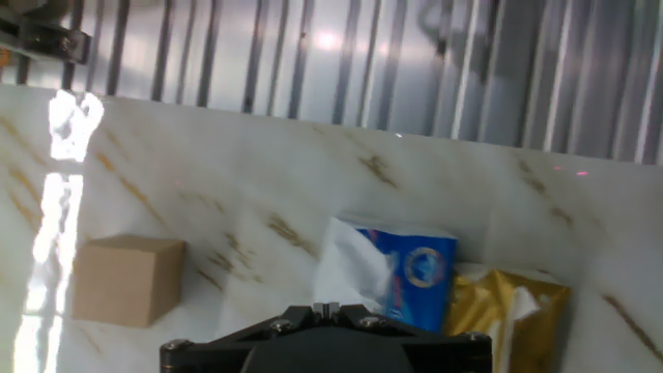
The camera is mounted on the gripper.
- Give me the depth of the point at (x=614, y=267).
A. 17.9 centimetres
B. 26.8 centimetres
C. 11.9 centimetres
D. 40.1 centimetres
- D. 40.1 centimetres
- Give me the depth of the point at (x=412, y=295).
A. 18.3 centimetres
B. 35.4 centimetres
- B. 35.4 centimetres
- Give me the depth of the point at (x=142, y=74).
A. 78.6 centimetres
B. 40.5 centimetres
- B. 40.5 centimetres
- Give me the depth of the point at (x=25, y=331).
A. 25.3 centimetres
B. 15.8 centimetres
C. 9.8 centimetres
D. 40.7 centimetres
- D. 40.7 centimetres
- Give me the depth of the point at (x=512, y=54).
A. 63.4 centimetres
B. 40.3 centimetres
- B. 40.3 centimetres
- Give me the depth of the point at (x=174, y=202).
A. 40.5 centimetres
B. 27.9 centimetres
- A. 40.5 centimetres
